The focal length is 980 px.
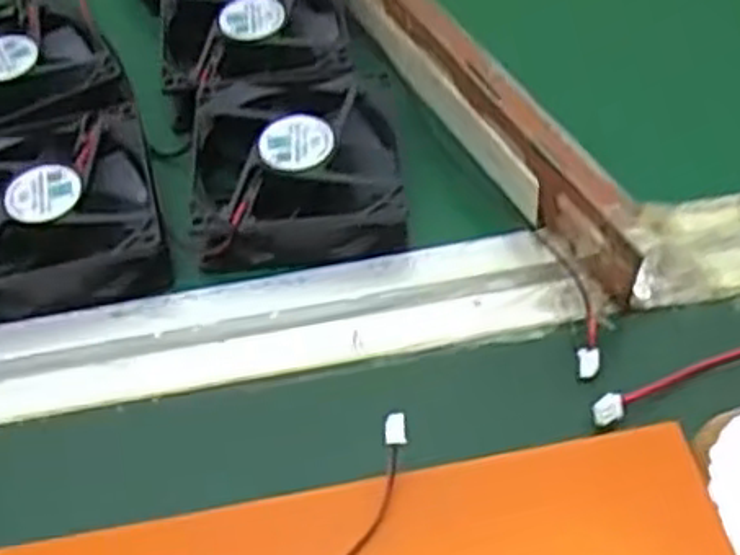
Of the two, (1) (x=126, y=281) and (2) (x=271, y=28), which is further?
(2) (x=271, y=28)

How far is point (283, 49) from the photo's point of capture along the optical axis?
0.420m

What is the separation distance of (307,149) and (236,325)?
0.074 metres

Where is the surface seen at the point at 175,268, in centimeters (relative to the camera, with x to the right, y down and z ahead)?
(-7.4, -0.3, 37.0)

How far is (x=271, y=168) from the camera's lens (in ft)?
1.206

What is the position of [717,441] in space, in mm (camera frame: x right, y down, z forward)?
(102, 48, 293)

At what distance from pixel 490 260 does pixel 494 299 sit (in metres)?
0.019

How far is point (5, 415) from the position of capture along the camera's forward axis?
1.072ft

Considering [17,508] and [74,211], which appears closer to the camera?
[74,211]

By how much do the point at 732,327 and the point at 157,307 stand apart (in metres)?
0.201

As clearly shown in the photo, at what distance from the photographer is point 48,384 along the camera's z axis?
0.334 m

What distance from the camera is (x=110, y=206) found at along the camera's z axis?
36.7 centimetres

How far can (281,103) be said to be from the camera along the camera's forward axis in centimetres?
39.6

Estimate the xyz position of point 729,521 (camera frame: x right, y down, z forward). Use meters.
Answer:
(0.099, 0.068, 0.275)

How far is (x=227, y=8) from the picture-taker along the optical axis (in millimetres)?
427

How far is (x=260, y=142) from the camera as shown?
1.224 feet

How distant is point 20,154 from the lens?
0.385 meters

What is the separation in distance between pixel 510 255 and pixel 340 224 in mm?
64

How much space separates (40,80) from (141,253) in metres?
0.112

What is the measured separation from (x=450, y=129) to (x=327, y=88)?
0.053 m
